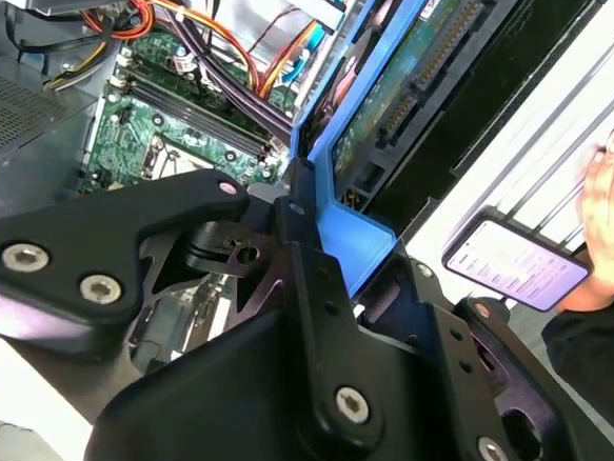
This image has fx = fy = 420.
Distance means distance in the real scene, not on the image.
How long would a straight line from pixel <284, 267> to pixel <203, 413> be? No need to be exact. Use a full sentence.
A string stretched from pixel <284, 267> to pixel <203, 413> would measure 4 cm.
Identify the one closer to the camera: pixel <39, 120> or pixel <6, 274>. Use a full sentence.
Measured from the camera, the closer of pixel <39, 120> and pixel <6, 274> is pixel <6, 274>.
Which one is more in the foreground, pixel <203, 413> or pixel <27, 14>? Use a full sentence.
Comparing pixel <203, 413> with pixel <27, 14>, the nearer to the camera is pixel <203, 413>.
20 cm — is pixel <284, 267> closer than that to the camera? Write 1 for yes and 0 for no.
1
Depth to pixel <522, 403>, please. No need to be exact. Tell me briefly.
The camera sees pixel <522, 403> at a depth of 10 cm.
